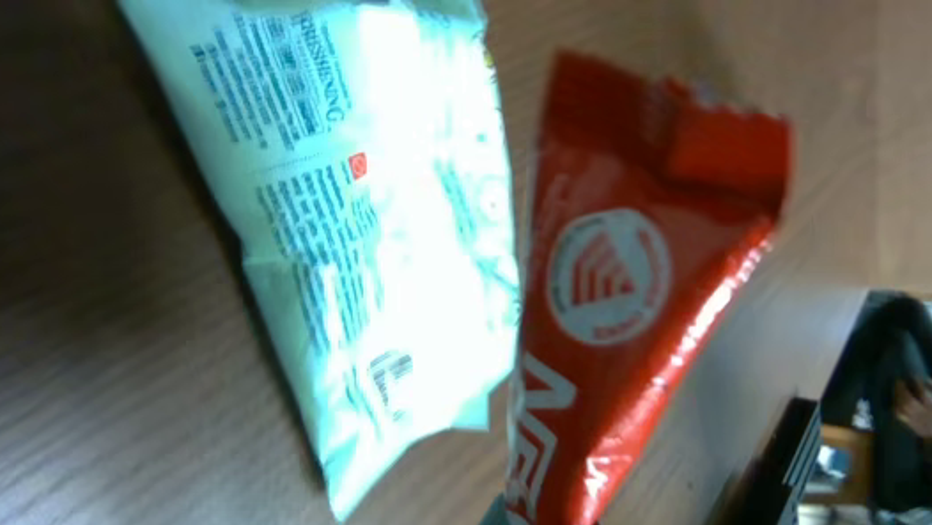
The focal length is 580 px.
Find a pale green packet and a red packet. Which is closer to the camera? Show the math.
Pale green packet: pixel (335, 94), depth: about 11.5 cm
Red packet: pixel (661, 174), depth: about 6.3 cm
Depths: 6.3 < 11.5
Closer: red packet
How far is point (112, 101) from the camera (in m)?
0.11
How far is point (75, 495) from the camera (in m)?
0.11
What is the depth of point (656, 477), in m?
0.32
